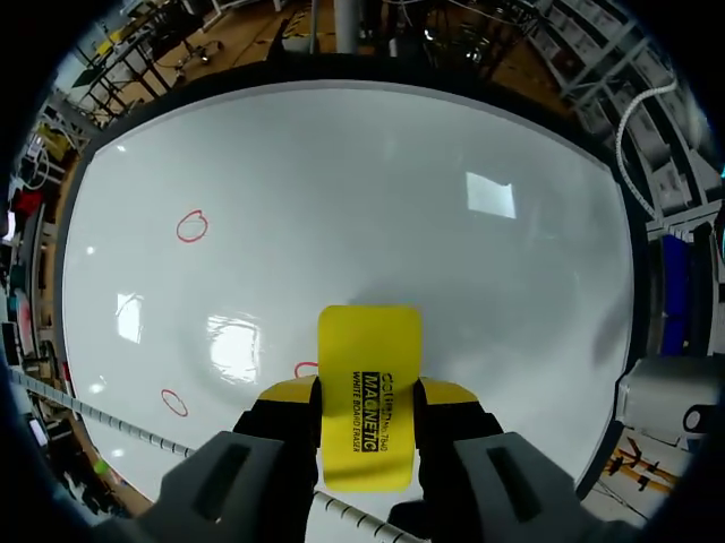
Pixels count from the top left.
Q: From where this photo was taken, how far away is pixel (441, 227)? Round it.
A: 6 inches.
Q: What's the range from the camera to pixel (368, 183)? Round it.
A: 6 inches.
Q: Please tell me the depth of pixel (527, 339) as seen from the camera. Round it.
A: 6 inches.
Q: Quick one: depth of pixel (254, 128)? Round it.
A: 6 inches.
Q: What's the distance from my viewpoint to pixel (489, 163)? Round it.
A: 7 inches.
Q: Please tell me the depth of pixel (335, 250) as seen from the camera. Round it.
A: 6 inches.
